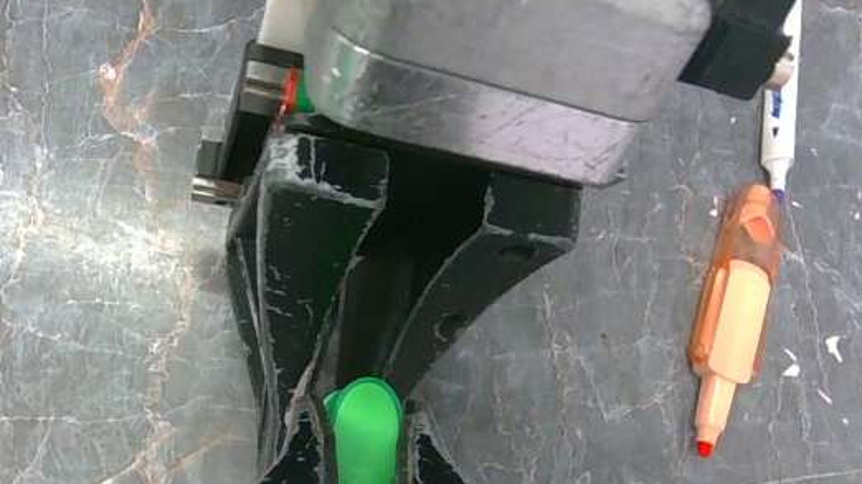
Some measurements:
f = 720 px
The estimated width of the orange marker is 2.5 cm.
